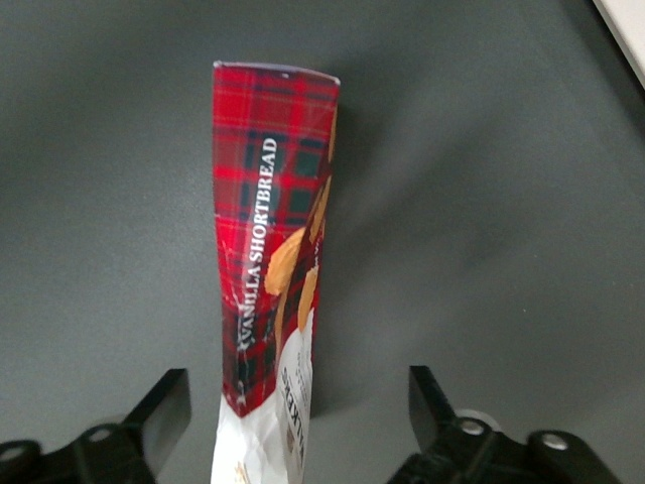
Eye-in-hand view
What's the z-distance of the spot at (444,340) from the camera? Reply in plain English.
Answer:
261 mm.
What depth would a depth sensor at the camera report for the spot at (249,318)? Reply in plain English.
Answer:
I'd say 134 mm.
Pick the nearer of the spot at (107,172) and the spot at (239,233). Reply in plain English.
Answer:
Pretty sure it's the spot at (239,233).
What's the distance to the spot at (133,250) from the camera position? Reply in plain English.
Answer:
It's roughly 238 mm from the lens.
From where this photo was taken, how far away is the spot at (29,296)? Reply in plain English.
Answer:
Roughly 243 mm from the viewpoint.
